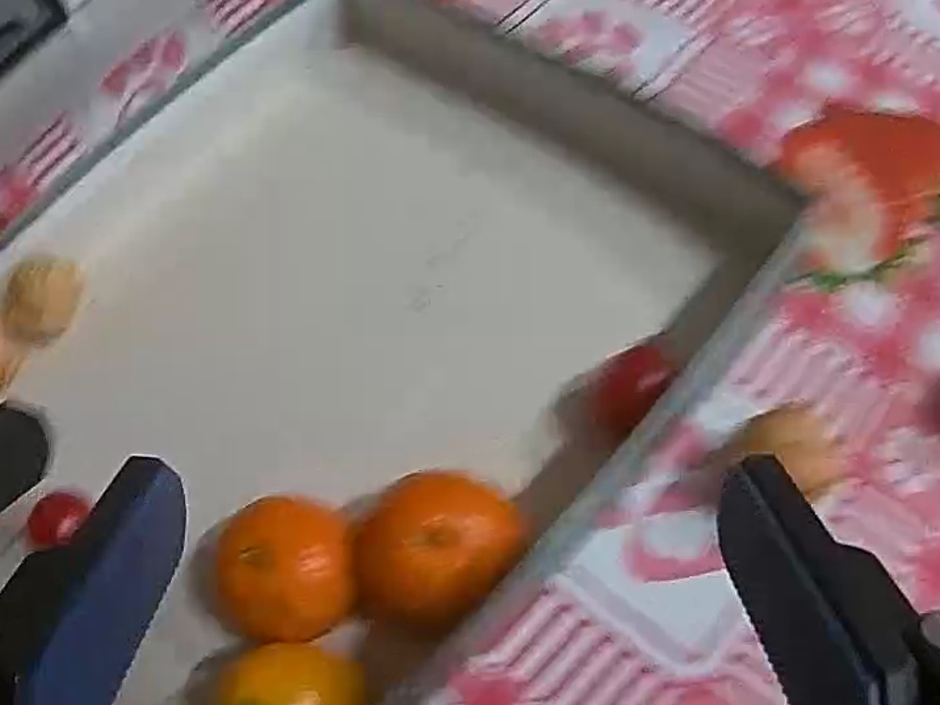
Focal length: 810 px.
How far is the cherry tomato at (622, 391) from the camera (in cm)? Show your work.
Actual size ≈ 2.5 cm
Opposite edges: (598, 421), (661, 346)
Size in the image = √((661 − 598)² + (421 − 346)²) = 98 px
Depth = focal length × actual size / size in the image = 810 × 2.5 / 98 = 20.7 cm
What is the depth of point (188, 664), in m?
0.194
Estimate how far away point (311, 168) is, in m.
0.289
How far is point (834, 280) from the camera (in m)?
0.223
